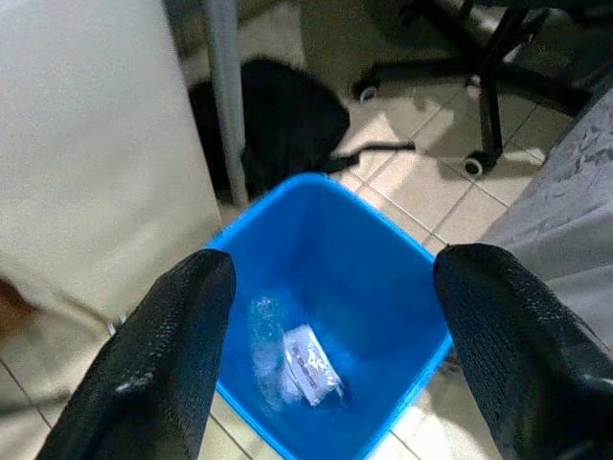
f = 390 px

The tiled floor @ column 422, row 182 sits 96.0 centimeters from the camera.
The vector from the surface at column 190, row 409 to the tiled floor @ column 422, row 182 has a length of 95.0 centimeters.
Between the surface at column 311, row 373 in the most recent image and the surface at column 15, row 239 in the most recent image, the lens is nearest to the surface at column 15, row 239 in the most recent image.
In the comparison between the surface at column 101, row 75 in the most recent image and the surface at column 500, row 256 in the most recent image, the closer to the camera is the surface at column 500, row 256 in the most recent image.
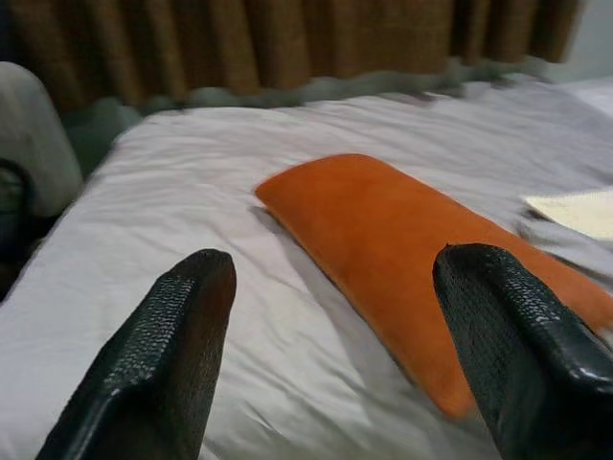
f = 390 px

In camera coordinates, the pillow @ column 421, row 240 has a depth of 45.3 centimeters.
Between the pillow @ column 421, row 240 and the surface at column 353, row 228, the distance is 9.1 centimeters.
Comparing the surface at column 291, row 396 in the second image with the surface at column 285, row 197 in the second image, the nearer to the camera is the surface at column 291, row 396 in the second image.
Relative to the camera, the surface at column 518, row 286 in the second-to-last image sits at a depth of 7.1 centimeters.
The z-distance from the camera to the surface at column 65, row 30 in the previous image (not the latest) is 29.4 centimeters.
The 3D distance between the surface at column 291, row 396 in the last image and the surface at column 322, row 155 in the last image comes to 59.6 centimeters.
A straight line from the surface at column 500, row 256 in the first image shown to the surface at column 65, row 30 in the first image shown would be 34.7 centimeters long.
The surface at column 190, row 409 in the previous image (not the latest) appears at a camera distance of 6.9 centimeters.
